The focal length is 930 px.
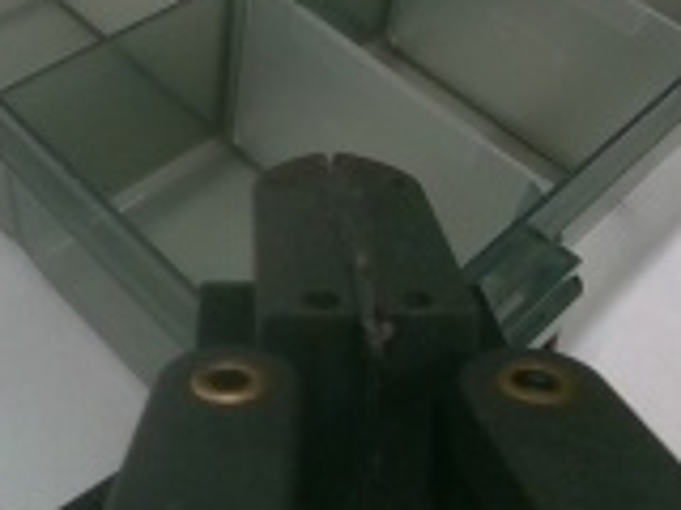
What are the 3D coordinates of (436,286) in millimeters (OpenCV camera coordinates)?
(8, 3, 82)

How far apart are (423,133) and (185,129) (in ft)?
0.17

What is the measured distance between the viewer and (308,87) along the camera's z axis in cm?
15.4

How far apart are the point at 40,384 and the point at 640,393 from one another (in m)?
0.10

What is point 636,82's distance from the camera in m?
0.17

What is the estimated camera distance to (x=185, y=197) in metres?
0.17

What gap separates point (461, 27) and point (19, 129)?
0.10 metres

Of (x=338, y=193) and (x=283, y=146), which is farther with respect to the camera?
(x=283, y=146)

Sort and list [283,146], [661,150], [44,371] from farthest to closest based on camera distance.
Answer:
[661,150]
[283,146]
[44,371]

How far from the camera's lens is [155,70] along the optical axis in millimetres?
150

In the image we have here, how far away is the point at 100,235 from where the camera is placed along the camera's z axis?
0.12 meters

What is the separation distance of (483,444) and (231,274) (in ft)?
0.33

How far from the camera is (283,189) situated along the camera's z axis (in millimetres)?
98

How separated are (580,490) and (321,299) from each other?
0.03 meters

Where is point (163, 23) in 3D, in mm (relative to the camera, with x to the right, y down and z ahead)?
(-28, -37, 143)

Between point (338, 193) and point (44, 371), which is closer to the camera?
point (338, 193)

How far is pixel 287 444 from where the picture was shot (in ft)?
0.21

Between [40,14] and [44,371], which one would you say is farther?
[40,14]

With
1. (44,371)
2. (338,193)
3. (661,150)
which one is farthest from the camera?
(661,150)

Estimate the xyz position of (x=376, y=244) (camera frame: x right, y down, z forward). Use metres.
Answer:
(0.003, -0.001, 0.089)

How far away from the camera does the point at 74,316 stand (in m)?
0.15

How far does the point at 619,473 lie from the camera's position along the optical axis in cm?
6.4
